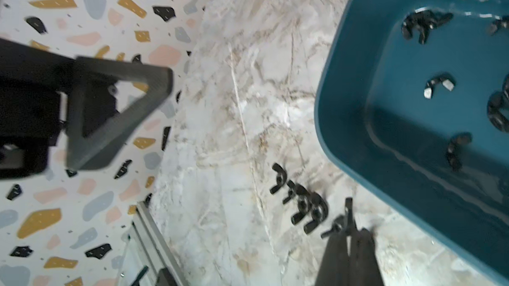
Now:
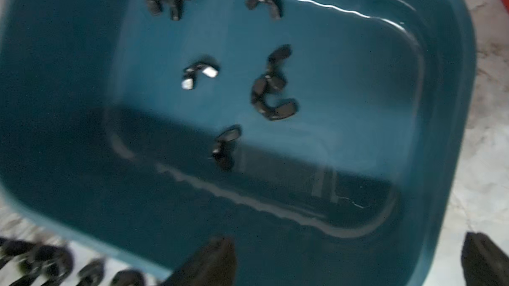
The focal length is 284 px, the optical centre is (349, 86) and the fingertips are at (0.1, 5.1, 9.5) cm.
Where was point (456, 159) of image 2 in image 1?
out of view
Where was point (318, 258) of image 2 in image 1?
out of view
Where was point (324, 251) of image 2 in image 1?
out of view
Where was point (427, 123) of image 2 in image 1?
out of view
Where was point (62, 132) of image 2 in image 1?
[345, 116]
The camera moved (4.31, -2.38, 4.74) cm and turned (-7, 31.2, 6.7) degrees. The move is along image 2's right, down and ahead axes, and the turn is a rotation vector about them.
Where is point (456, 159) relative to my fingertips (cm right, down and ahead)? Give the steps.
In image 1: out of view, so can't triangulate
Depth by eye: about 11.6 cm
Right of the camera: about 4.3 cm
Down from the camera: about 2.8 cm
From the fingertips = (right, down, depth) - fingertips = (4.3, 2.8, 11.6) - (0.1, 5.1, 9.5) = (4.2, -2.3, 2.1) cm
If I closed now, would that point be between the fingertips? no
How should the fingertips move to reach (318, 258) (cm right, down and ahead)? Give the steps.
In image 1: out of view, so can't triangulate
Depth by eye: about 16.0 cm
Right of the camera: about -1.8 cm
Down from the camera: about 9.1 cm
From the fingertips = (right, down, depth) - fingertips = (-1.8, 9.1, 16.0) - (0.1, 5.1, 9.5) = (-1.9, 4.0, 6.5) cm
If I closed now, would that point be between the fingertips? no
